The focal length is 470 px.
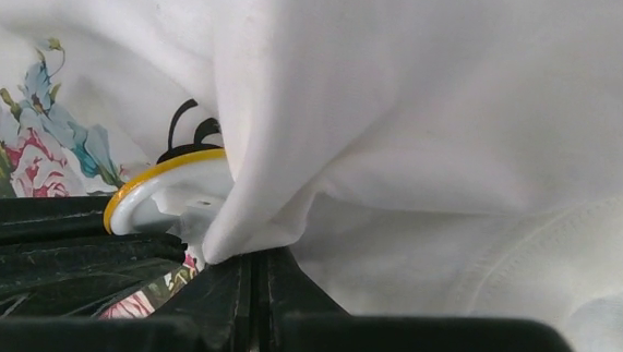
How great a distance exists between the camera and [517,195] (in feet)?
0.368

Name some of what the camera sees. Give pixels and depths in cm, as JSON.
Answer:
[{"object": "brooch", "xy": [167, 187], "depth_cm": 11.1}, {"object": "shirt", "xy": [260, 231], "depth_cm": 11.3}]

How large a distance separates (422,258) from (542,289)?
0.029 m

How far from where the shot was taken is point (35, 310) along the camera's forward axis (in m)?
0.110

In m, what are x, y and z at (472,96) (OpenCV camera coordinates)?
(0.036, -0.018, 0.110)

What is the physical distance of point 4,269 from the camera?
0.320ft

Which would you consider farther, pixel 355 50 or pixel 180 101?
pixel 180 101

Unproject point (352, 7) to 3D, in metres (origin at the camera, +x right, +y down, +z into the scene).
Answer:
(0.009, -0.036, 0.104)

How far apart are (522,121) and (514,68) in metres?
0.012

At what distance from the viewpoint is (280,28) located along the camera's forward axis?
0.098 m

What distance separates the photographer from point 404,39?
4.25 inches

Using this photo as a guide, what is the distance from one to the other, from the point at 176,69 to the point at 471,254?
0.101 meters

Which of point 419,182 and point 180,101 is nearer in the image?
point 419,182

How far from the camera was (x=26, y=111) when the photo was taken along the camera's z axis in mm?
200

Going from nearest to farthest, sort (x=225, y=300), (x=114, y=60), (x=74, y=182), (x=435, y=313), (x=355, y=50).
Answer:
(x=225, y=300), (x=355, y=50), (x=435, y=313), (x=114, y=60), (x=74, y=182)

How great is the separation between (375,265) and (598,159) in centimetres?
6.2

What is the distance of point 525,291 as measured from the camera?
12.4 cm

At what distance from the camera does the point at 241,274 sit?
0.100 metres
